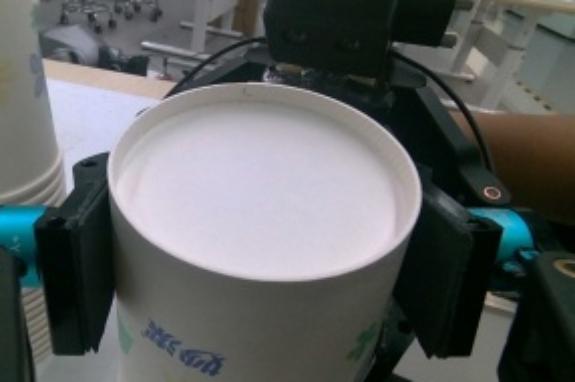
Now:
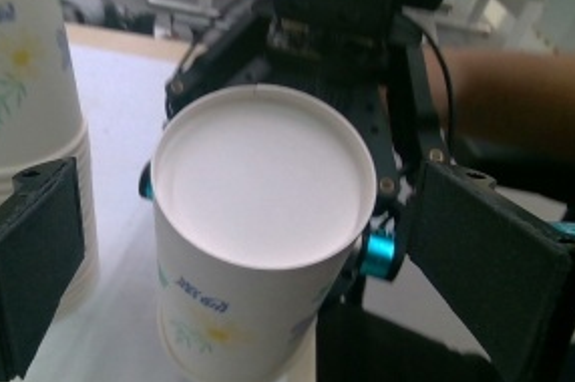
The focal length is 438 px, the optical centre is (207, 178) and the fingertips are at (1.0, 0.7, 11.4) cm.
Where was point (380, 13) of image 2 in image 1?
[382, 40]
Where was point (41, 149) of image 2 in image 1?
[9, 181]
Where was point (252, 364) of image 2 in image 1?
out of view
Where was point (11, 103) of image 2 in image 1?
out of view
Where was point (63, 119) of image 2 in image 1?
[35, 150]
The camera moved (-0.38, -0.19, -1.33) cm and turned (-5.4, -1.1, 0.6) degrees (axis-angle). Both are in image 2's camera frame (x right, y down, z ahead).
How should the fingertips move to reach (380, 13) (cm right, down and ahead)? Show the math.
Same point in image 1: (382, 40)
Lens distortion: small
Without the rotation = (382, 40) rotated by (5.4, 1.1, -0.6) degrees = (397, -10)
Disparity in y = -10 - 13 = -23 px
Pixels from centre = -10 - 178 = -188 px
Depth = (focal length × move down - pixels from centre × move ahead) / disparity = (438 × (-0.19) - (-188) × (-1.33)) / (-23) = (-83.22 - 250.04) / (-23) = -333.26 / (-23) = 14.5 cm
Right of the camera = (x - centre x) × depth / focal length = (380 - 207) × 14.5 / 438 = 5.7 cm
Down from the camera = (y - centre y) × depth / focal length = (13 - 178) × 14.5 / 438 = -5.5 cm
From the fingertips = (right, down, depth) - fingertips = (5.7, -5.5, 14.5) - (1.0, 0.7, 11.4) = (4.7, -6.2, 3.1) cm
If I closed now, would that point be between the fingertips? no
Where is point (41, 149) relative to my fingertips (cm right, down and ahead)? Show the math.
Same point in image 1: (9, 181)
Lens distortion: small
Without the rotation = (9, 181) rotated by (5.4, 1.1, -0.6) degrees = (18, 142)
Disparity in x = 18 - 41 = -23 px
Pixels from centre = 18 - 207 = -189 px
Depth = (focal length × move right - pixels from centre × move ahead) / disparity = (438 × (-0.38) - (-189) × (-1.33)) / (-23) = (-166.44 - 251.37) / (-23) = -417.81 / (-23) = 18.2 cm
Right of the camera = (x - centre x) × depth / focal length = (41 - 207) × 18.2 / 438 = -6.9 cm
Down from the camera = (y - centre y) × depth / focal length = (149 - 178) × 18.2 / 438 = -1.2 cm
From the fingertips = (right, down, depth) - fingertips = (-6.9, -1.2, 18.2) - (1.0, 0.7, 11.4) = (-7.9, -1.9, 6.8) cm
If I closed now, would that point be between the fingertips? no
